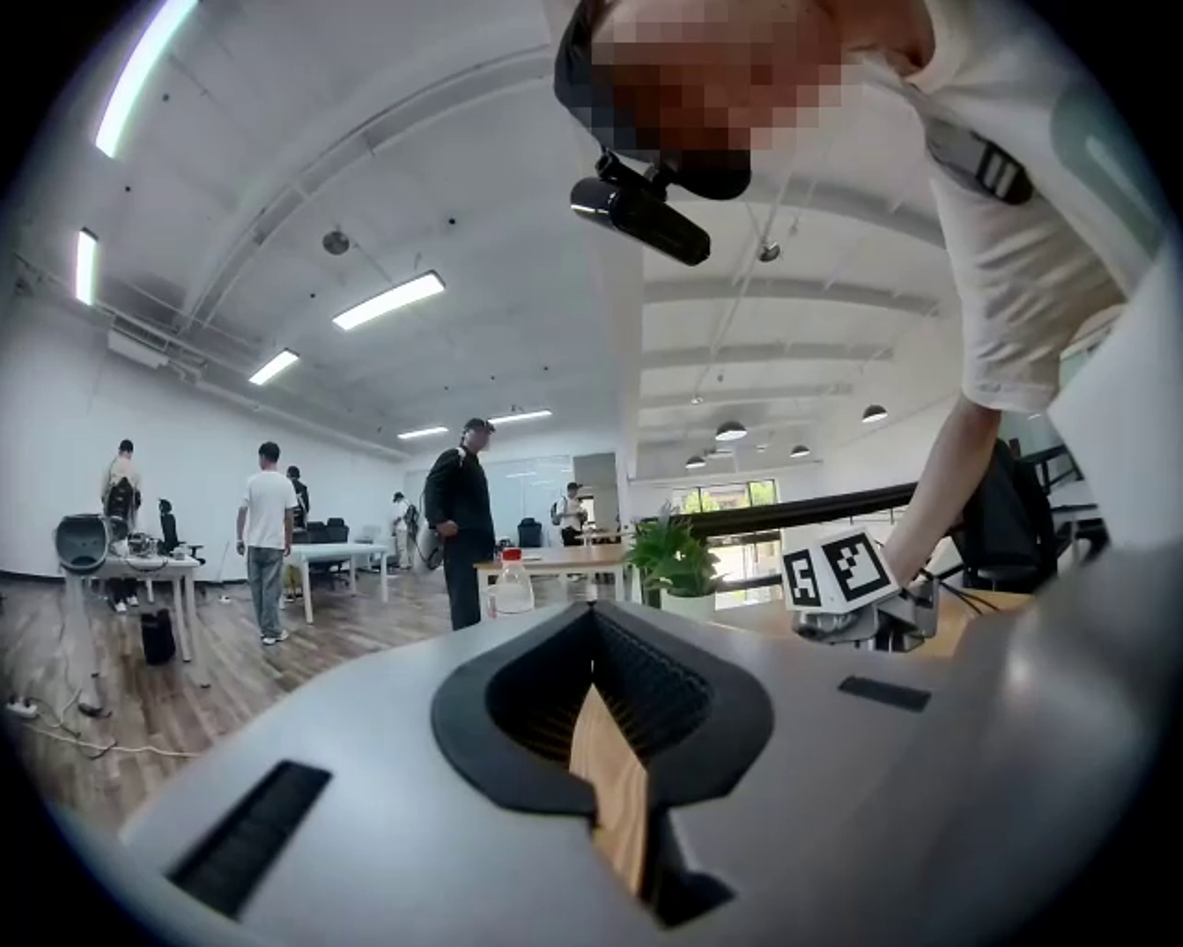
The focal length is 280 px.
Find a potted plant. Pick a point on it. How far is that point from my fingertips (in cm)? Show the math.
Where the fingertips would meet: pixel (609, 595), depth ≈ 11.0 cm
Potted plant: pixel (675, 553), depth ≈ 53.7 cm
Ahead = object depth - fingertip depth = 53.7 - 11.0 = 42.7 cm
Right of the fingertips ≈ 16.4 cm
Down from the fingertips ≈ 12.2 cm
Total distance = √(ahead² + right² + down²) = √(42.7² + 16.4² + 12.2²) = 47.3 cm
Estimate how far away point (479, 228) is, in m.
2.05
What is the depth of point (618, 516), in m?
5.80
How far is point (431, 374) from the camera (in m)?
4.48
